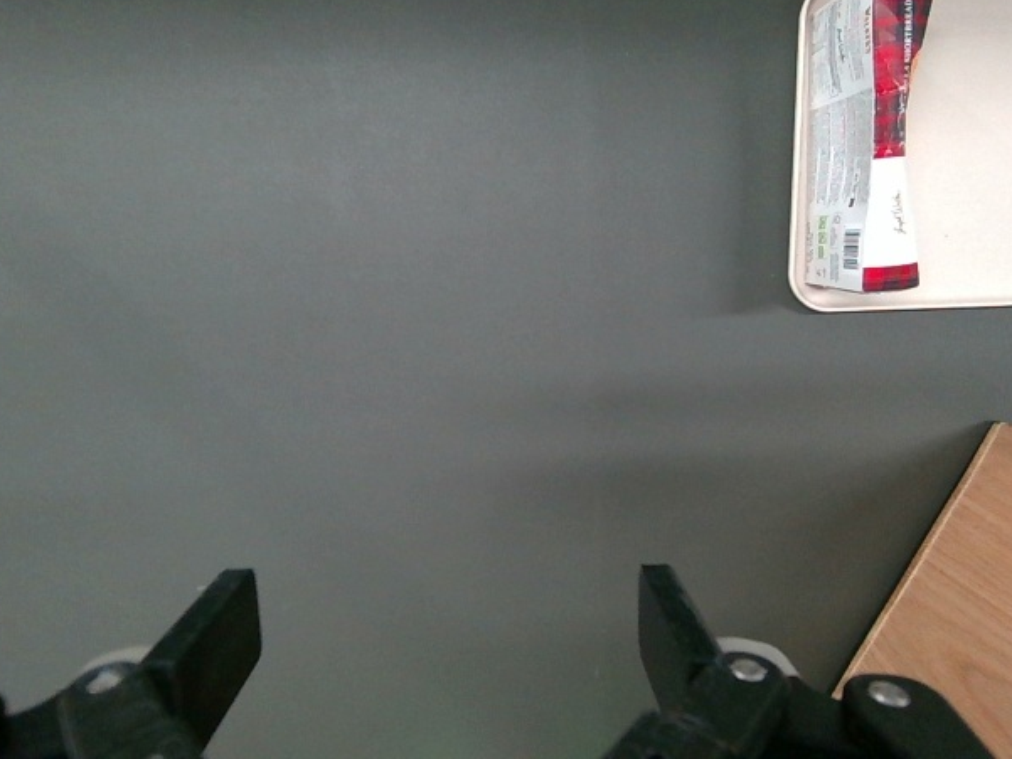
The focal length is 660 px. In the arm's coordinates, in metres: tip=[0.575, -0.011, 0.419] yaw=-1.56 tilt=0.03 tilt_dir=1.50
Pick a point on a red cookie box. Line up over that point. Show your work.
Red cookie box: pixel (881, 127)
Where the gripper would land: (490, 346)
Offset right in the picture ≈ 0.264 m
Offset up in the picture ≈ 0.160 m
Picture right, in the arm's axes = (cos(yaw), sin(yaw)) = (cos(-1.56), sin(-1.56)) = (0.011, -1.000)
Picture up, in the arm's axes = (-sin(yaw), cos(yaw)) = (1.000, 0.011)
Move = offset right × picture right + offset up × picture up = 0.264 × (0.011, -1.000) + 0.160 × (1.000, 0.011) = (0.163, -0.262) m
Target = tip + move = (0.575, -0.011) + (0.163, -0.262) = (0.738, -0.273) m
Distance to move = √(0.163² + (-0.262)²) = 0.309 m
Lined up already (within 0.02 m)? 0.309 ≥ 0.02, so no
